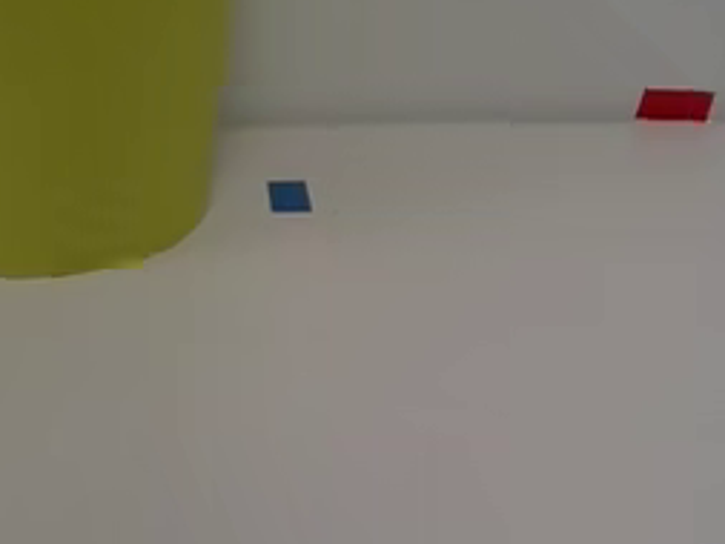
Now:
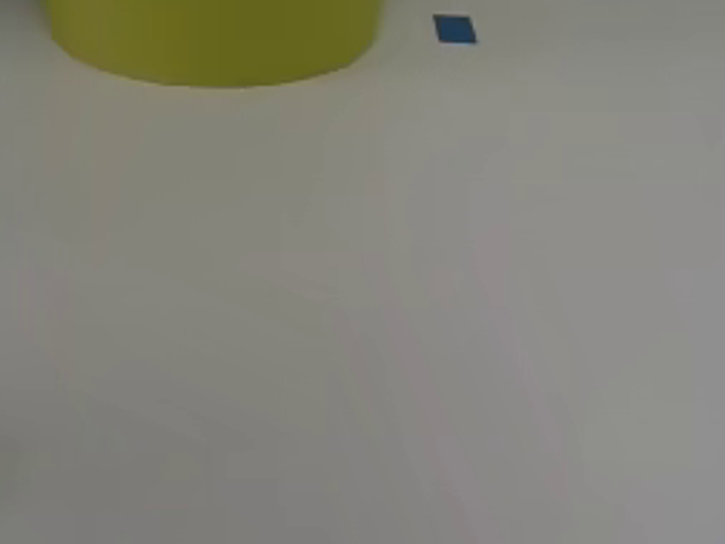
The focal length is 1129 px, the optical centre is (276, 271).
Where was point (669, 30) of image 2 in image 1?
[507, 184]
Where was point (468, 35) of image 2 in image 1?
[304, 204]
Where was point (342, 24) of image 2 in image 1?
[169, 205]
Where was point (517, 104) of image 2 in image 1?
[352, 279]
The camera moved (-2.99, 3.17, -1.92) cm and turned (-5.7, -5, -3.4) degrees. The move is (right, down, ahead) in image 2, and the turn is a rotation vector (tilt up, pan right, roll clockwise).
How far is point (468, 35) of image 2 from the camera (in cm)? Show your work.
Same point in image 1: (304, 204)
Lens distortion: small
Without the rotation = (304, 204) rotated by (5.7, 5, 3.4) degrees = (411, 94)
Shift in y = 94 − 35 = 59 px
Pixels from centre = 94 − 271 = -177 px
Depth = (focal length × move down − pixels from centre × move ahead) / shift = (1129 × 3.17 − (-177) × (-1.92)) / 59 = (3578.93 − 339.84) / 59 = 3239.09 / 59 = 54.9 cm
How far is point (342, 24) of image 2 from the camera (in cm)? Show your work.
Same point in image 1: (169, 205)
Lens distortion: small
Without the rotation = (169, 205) rotated by (5.7, 5, 3.4) degrees = (275, 88)
Shift in x = 275 − 342 = -67 px
Pixels from centre = 275 − 276 = -1 px
Depth = (focal length × move right − pixels from centre × move ahead) / shift = (1129 × (-2.99) − (-1) × (-1.92)) / (-67) = (-3375.71 − 1.92) / (-67) = -3377.63 / (-67) = 50.4 cm
